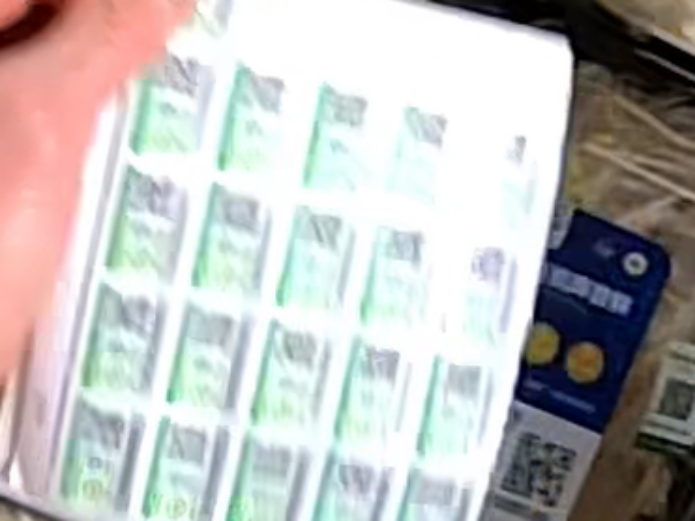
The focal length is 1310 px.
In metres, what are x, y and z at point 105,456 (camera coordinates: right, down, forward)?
(-0.057, 0.046, 0.309)

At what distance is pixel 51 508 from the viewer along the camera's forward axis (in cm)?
31.4

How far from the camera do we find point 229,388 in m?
0.309

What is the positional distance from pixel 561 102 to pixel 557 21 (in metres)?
0.085

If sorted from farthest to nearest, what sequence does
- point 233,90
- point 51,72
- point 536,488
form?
point 536,488 → point 233,90 → point 51,72

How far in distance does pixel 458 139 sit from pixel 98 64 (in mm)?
89

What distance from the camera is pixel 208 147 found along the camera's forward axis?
29.9 centimetres

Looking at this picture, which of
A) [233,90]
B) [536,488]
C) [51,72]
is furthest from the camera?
[536,488]

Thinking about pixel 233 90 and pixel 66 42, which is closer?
pixel 66 42

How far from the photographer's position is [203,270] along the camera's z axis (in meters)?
0.304

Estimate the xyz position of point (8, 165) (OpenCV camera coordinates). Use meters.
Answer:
(-0.068, -0.019, 0.259)

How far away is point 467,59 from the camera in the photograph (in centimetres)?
31.2

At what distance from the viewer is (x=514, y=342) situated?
31.8 cm

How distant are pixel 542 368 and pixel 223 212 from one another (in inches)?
5.28

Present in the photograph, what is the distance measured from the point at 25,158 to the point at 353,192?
0.266ft

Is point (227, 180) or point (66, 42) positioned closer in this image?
point (66, 42)

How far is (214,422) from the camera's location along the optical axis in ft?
1.016

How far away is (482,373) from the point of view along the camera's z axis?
1.039ft

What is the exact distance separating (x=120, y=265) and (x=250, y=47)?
2.31 inches

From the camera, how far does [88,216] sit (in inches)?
11.74

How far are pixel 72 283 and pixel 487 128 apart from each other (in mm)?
105

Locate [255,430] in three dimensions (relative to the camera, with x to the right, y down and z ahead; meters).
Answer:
(-0.022, 0.040, 0.310)

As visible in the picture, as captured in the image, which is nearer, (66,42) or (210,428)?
(66,42)
